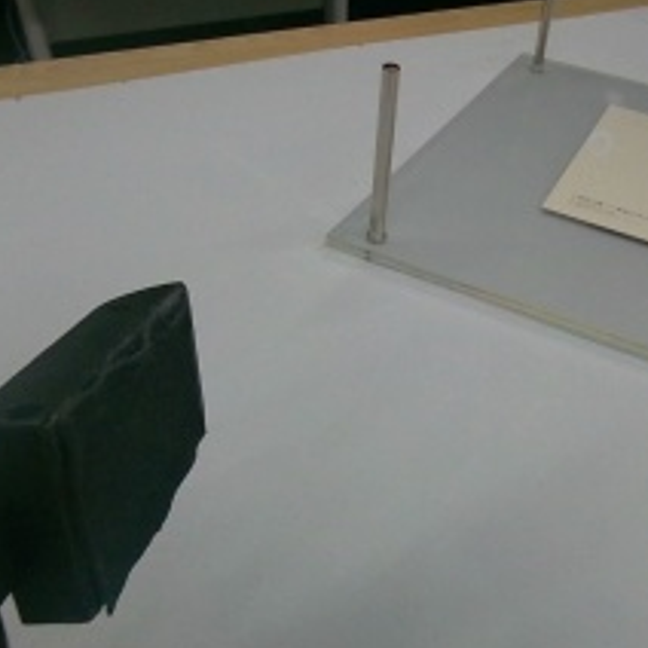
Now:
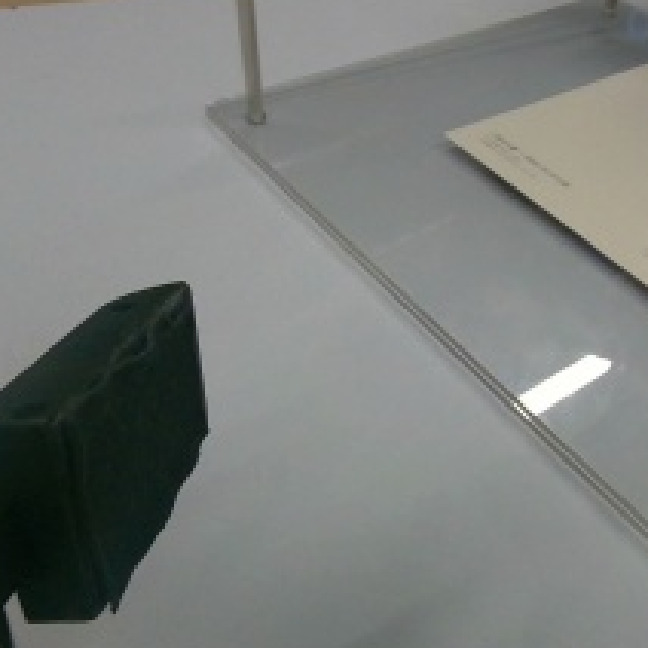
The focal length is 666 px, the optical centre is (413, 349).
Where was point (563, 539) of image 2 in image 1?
[561, 640]
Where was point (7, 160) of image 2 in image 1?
[9, 256]
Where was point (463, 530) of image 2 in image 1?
[460, 634]
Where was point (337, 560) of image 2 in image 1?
out of view
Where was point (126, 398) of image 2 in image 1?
on the gripper
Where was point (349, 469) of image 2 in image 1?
[346, 572]
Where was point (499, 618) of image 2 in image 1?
out of view
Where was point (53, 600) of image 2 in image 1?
on the gripper
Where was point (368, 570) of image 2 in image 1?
out of view
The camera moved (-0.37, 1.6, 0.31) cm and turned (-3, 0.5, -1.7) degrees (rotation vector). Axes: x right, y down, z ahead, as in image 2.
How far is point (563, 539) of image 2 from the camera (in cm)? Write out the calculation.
In image 1: (561, 640)
Lens distortion: small
Corrected for the turn = (561, 640) rotated by (3, -0.5, 1.7) degrees = (544, 603)
Disparity in y = 603 − 539 = 64 px
Pixels from centre = 603 − 349 = 254 px
Depth = (focal length × move down − pixels from centre × move ahead) / disparity = (666 × 1.6 − 254 × 0.31) / 64 = (1065.6 − 78.74) / 64 = 986.86 / 64 = 15.4 cm
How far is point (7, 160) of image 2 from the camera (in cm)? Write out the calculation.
In image 1: (9, 256)
Lens distortion: small
Corrected for the turn = (9, 256) rotated by (3, -0.5, 1.7) degrees = (1, 207)
Disparity in y = 207 − 160 = 47 px
Pixels from centre = 207 − 349 = -142 px
Depth = (focal length × move down − pixels from centre × move ahead) / disparity = (666 × 1.6 − (-142) × 0.31) / 47 = (1065.6 − (-44.02)) / 47 = 1109.62 / 47 = 23.6 cm
